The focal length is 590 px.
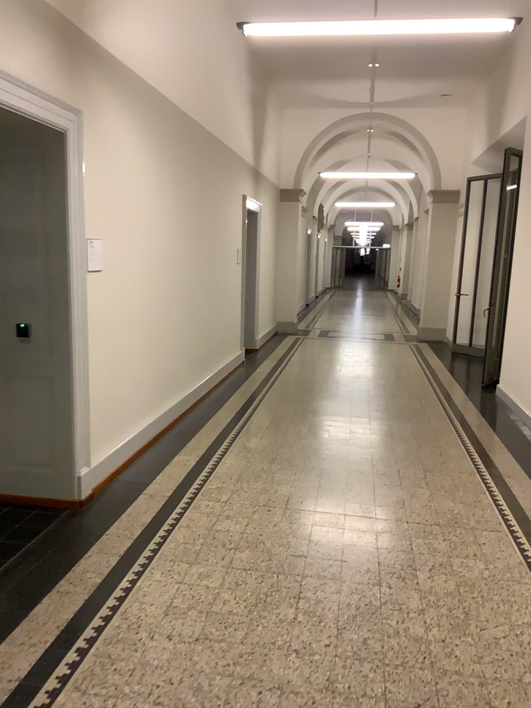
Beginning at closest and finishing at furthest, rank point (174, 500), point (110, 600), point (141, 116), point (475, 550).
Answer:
point (110, 600), point (475, 550), point (174, 500), point (141, 116)

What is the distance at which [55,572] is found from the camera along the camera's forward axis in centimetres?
302

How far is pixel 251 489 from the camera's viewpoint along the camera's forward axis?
4.18 meters

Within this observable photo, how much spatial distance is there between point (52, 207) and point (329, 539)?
8.51ft

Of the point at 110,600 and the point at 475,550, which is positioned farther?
the point at 475,550

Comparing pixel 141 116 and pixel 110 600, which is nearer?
pixel 110 600

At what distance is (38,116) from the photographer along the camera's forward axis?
314 cm

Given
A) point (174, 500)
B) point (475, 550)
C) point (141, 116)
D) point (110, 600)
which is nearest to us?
point (110, 600)

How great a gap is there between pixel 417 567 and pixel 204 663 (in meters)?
1.36

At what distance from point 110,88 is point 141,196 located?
831mm

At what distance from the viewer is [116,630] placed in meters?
2.59

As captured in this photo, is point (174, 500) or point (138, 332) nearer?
point (174, 500)

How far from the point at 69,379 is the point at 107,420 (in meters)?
0.72

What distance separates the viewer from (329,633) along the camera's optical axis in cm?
262

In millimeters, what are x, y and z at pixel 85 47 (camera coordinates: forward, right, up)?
(3670, -1117, 1870)

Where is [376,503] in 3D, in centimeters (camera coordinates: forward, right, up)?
(402, 77, -108)

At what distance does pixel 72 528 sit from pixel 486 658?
2.34 meters

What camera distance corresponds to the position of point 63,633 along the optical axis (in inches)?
100

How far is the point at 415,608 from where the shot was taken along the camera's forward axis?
2834 mm

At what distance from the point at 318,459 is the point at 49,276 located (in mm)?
2529

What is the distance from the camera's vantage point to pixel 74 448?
380 centimetres

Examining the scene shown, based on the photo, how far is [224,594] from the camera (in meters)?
2.88

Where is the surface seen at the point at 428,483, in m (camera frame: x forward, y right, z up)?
(4.37, 1.22, -1.02)
